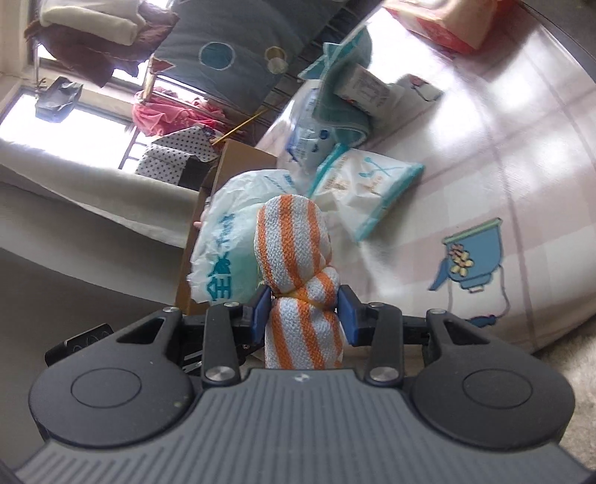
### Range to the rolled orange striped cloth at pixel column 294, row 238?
About 13.5 cm.

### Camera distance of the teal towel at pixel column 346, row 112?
About 30.6 cm.

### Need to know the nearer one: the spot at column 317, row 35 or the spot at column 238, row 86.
The spot at column 317, row 35.

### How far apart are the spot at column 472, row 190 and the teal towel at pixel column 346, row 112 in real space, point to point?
About 17.9 cm.

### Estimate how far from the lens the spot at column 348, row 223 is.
About 25.4 cm.

